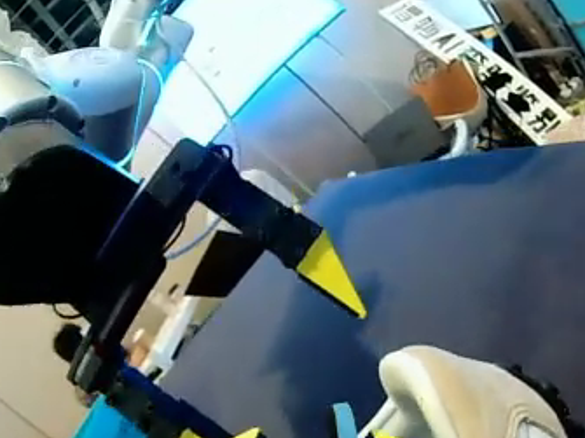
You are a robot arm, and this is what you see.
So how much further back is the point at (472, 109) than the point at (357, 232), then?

~0.96 meters

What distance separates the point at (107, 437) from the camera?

~0.44 meters

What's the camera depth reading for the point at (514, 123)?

~1.68 meters

